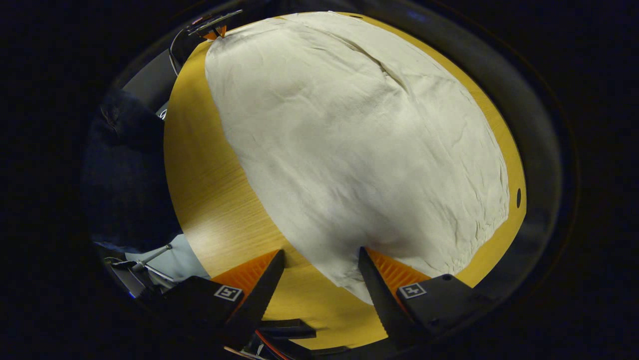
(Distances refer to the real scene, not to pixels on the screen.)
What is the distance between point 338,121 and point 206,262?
0.26 metres

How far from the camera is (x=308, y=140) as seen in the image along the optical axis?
0.474ft

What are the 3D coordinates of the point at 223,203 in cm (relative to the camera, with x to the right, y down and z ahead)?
(-10.5, 2.4, 15.0)

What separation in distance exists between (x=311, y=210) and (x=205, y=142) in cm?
15.5

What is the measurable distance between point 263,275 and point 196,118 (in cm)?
22.5

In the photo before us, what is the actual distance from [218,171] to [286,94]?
0.12 metres

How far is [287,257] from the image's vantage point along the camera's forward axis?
5.79 inches

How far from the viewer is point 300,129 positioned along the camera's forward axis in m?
0.14

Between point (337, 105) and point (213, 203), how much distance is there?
18.1cm

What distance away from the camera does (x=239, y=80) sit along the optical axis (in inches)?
5.83

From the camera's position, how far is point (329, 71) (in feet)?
0.47

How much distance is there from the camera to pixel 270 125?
0.15 meters

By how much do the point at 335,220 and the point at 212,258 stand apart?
0.562 ft

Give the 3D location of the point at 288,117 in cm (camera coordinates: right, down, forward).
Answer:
(-3.2, -7.6, 14.6)

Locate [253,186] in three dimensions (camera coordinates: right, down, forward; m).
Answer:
(-0.066, 0.002, 0.148)

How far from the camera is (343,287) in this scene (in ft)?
0.47

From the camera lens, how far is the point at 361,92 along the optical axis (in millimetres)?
141

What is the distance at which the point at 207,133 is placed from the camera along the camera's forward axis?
0.494 feet
